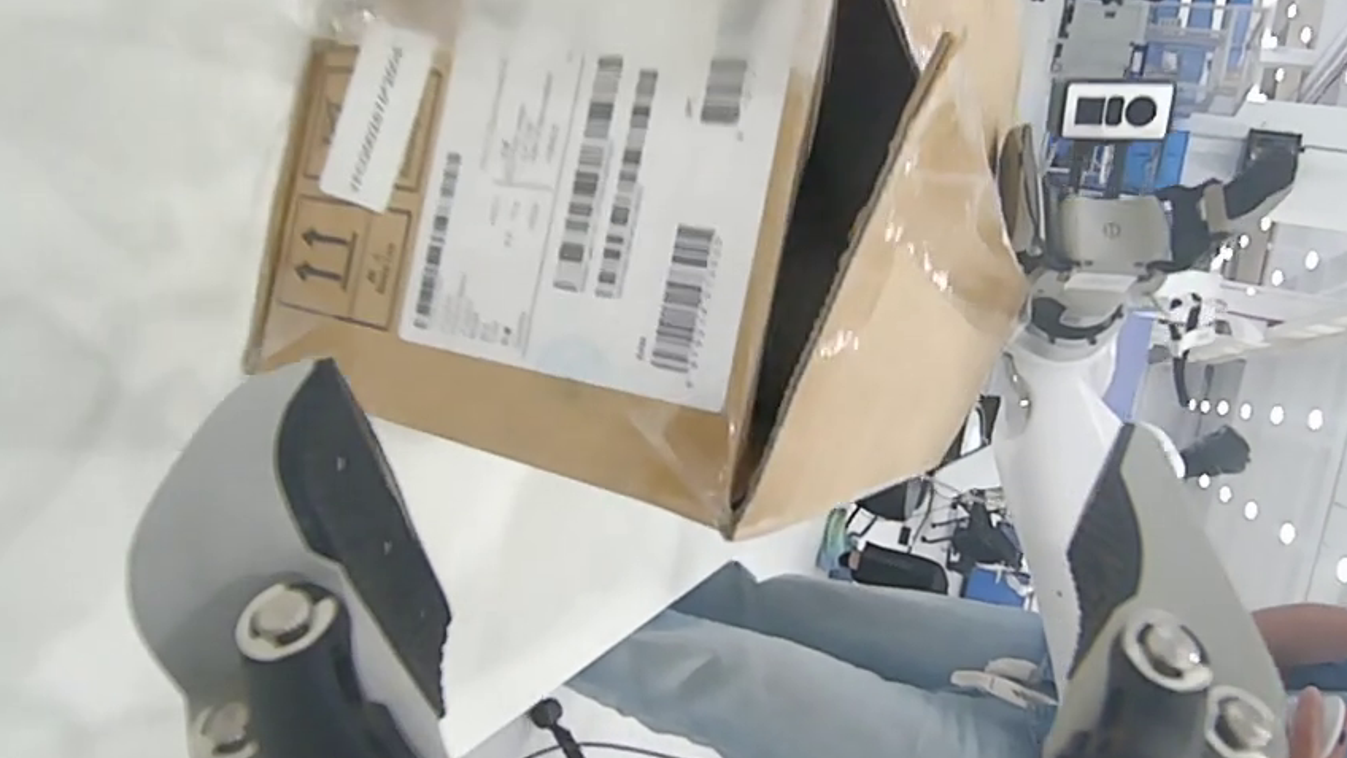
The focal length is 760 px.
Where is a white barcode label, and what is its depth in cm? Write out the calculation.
Location: (677, 332)
Edges: (669, 370), (700, 227)
Apparent size = √((700 − 669)² + (370 − 227)²) = 146 px
True size ≈ 3.5 cm
Depth = focal length × true size / apparent size = 760 × 3.5 / 146 = 18.2 cm
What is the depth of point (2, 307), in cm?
16.9
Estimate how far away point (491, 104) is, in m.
0.207
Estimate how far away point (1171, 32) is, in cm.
632.8
